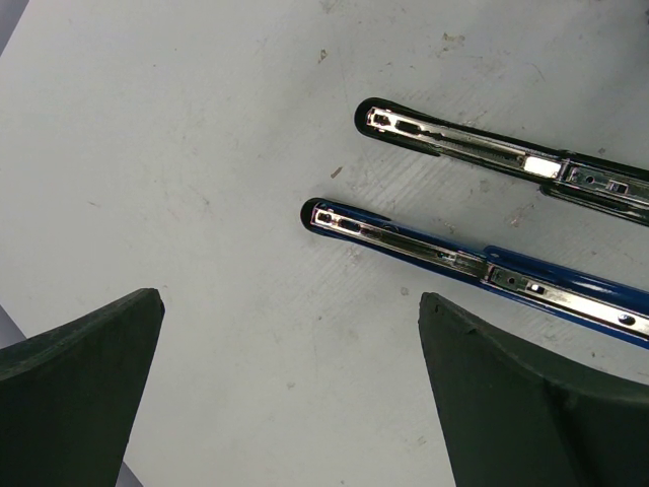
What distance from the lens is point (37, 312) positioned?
0.483 m

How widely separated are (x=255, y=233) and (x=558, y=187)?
236mm

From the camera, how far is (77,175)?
1.441 feet

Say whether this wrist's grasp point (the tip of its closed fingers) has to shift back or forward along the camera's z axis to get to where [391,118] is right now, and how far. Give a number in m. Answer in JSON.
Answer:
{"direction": "forward", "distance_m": 0.165}

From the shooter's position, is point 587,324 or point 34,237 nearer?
point 587,324

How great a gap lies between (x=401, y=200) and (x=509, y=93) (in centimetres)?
10.5

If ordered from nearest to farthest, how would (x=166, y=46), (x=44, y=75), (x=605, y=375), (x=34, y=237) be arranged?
1. (x=605, y=375)
2. (x=166, y=46)
3. (x=44, y=75)
4. (x=34, y=237)

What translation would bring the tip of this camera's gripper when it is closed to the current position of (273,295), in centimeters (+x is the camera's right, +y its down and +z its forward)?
(-3.4, 2.8, 24.2)

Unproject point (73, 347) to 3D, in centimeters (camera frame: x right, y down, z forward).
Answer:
(-5.4, 2.2, 9.0)

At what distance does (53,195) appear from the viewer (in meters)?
0.453

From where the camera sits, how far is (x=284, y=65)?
36.0 centimetres

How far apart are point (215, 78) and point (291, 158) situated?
3.94 inches

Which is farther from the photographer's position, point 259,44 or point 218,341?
point 218,341

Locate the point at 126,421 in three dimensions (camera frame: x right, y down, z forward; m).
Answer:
(-0.055, 0.049, 0.118)

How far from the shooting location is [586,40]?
0.974 feet

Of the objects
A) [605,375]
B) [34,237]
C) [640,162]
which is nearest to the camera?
[605,375]

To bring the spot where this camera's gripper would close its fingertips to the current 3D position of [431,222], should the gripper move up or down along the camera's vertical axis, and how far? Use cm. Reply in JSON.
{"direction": "up", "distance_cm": 3.5}

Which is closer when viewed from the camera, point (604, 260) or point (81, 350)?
point (81, 350)

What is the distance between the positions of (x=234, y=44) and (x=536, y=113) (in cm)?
24.5

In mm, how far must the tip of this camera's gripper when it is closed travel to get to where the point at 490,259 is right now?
205

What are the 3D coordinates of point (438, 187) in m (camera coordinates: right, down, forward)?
(0.086, -0.042, 0.337)

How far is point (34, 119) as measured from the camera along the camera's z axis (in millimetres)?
447

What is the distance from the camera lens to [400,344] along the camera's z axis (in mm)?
362

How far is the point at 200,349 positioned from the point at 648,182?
1.243 feet

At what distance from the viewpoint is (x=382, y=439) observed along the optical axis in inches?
14.84

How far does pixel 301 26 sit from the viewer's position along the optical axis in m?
0.352

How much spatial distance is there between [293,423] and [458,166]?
26.7 centimetres
